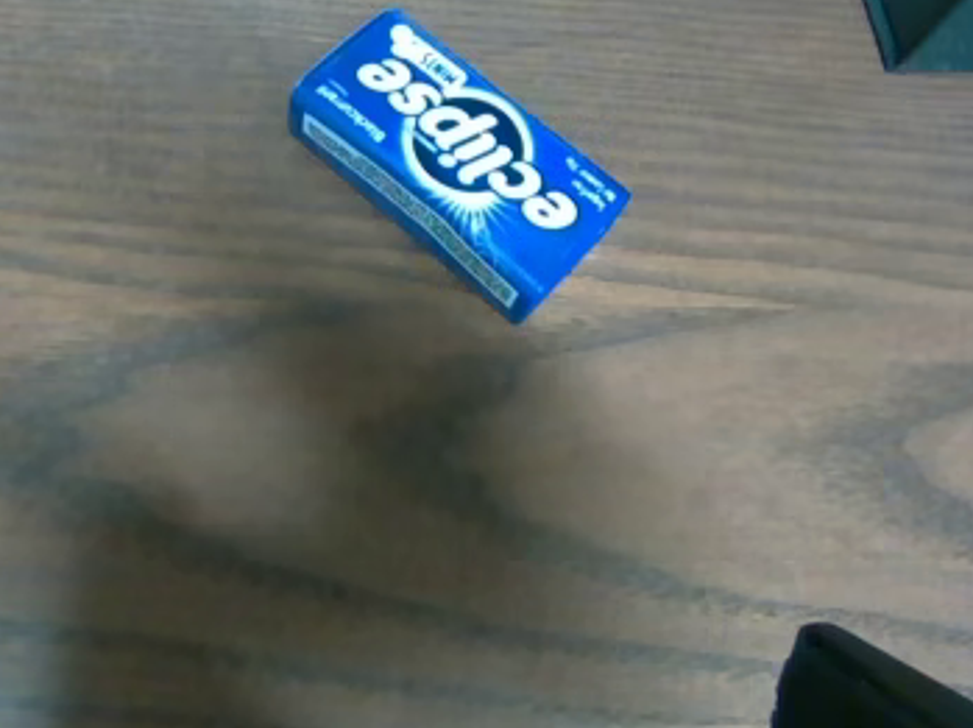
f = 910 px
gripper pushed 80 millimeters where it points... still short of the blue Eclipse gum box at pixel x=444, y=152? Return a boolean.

true

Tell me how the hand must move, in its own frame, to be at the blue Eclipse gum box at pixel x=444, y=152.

right by 21 millimeters, then up by 21 millimeters, then forward by 137 millimeters

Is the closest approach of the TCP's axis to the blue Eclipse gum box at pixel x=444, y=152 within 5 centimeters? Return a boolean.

true

